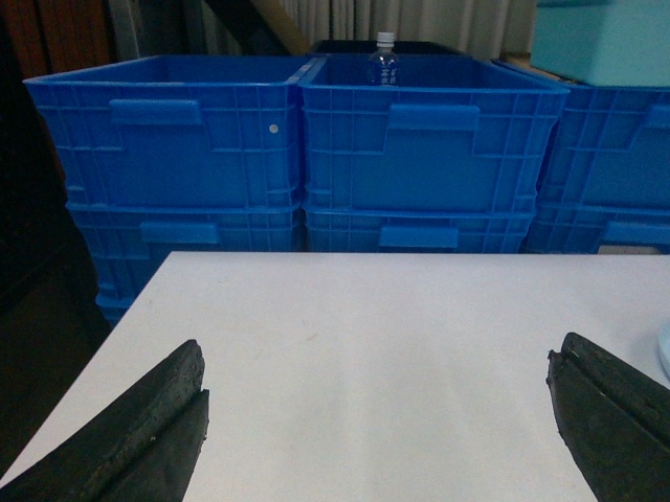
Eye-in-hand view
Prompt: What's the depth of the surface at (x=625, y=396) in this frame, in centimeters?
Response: roughly 8.0 cm

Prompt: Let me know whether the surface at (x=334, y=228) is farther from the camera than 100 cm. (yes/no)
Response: no

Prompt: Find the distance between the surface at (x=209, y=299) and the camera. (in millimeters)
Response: roughly 480 mm

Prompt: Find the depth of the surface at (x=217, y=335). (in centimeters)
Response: roughly 43.2 cm

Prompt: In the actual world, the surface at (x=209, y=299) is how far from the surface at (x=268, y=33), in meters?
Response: roughly 1.040 m

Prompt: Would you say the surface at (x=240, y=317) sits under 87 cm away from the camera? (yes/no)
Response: yes

